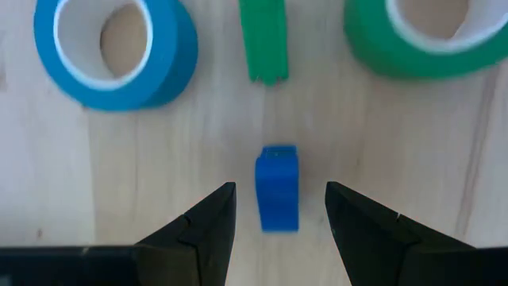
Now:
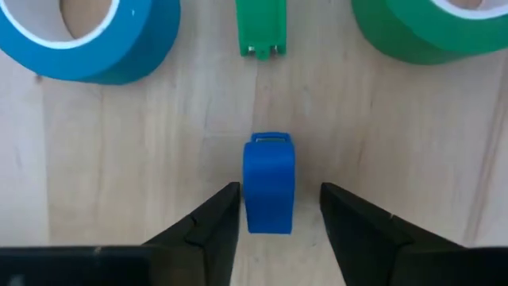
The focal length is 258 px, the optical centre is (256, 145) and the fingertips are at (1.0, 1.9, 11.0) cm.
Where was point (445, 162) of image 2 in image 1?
[435, 164]
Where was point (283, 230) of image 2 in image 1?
[291, 229]
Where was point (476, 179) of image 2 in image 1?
[464, 178]
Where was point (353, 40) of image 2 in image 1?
[348, 64]
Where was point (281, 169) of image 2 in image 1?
[287, 177]
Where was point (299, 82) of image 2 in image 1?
[302, 100]
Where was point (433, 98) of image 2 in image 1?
[421, 111]
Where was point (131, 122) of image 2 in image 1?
[160, 139]
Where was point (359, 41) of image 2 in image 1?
[353, 65]
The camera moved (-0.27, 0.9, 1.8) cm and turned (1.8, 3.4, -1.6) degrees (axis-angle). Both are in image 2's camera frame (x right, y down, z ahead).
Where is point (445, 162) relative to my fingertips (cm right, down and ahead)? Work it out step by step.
Match in image 1: (435, 164)
Lens distortion: small
Without the rotation = (435, 164) rotated by (-1.8, -3.4, 1.6) degrees = (413, 176)
Disparity in x = 413 - 445 = -32 px
Pixels from centre = 413 - 256 = 157 px
Depth = (focal length × move right - pixels from centre × move ahead) / disparity = (258 × (-0.27) - 157 × 1.8) / (-32) = (-69.66 - 282.6) / (-32) = -352.26 / (-32) = 11.0 cm
Right of the camera = (x - centre x) × depth / focal length = (445 - 256) × 11.0 / 258 = 8.1 cm
Down from the camera = (y - centre y) × depth / focal length = (162 - 145) × 11.0 / 258 = 0.7 cm
From the fingertips = (right, down, depth) - fingertips = (8.1, 0.7, 11.0) - (1.0, 1.9, 11.0) = (7.1, -1.2, 0.0) cm
Between the fingers? no
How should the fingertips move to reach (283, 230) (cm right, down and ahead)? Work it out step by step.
Match in image 1: (291, 229)
Lens distortion: small
Without the rotation = (291, 229) rotated by (-1.8, -3.4, 1.6) degrees = (273, 238)
Disparity in x = 273 - 283 = -10 px
Pixels from centre = 273 - 256 = 17 px
Depth = (focal length × move right - pixels from centre × move ahead) / disparity = (258 × (-0.27) - 17 × 1.8) / (-10) = (-69.66 - 30.6) / (-10) = -100.26 / (-10) = 10.0 cm
Right of the camera = (x - centre x) × depth / focal length = (283 - 256) × 10.0 / 258 = 1.0 cm
Down from the camera = (y - centre y) × depth / focal length = (230 - 145) × 10.0 / 258 = 3.3 cm
From the fingertips = (right, down, depth) - fingertips = (1.0, 3.3, 10.0) - (1.0, 1.9, 11.0) = (0.0, 1.4, -1.0) cm
Between the fingers? maybe
